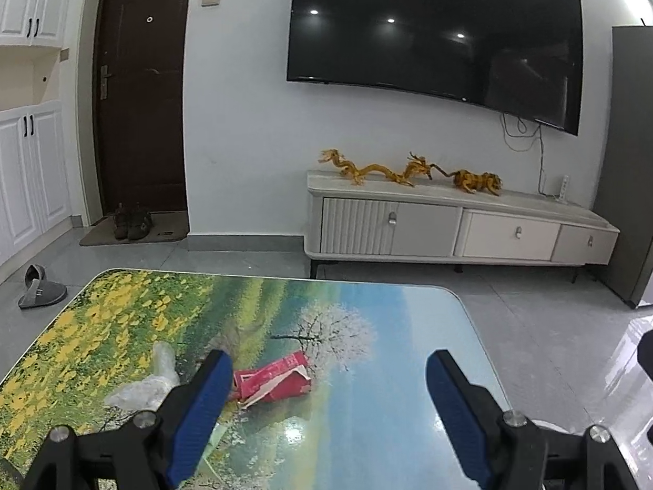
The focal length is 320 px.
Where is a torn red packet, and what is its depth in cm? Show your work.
Pixel: (286, 377)
Endpoints: (267, 364), (279, 399)
Size in pixels = √((279 − 267)² + (399 − 364)²) = 37 px
True size ≈ 3.3 cm
Depth = focal length × true size / size in pixels = 320 × 3.3 / 37 = 28.5 cm
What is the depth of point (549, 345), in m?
1.029
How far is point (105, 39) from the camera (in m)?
1.417
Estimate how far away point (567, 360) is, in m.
0.947
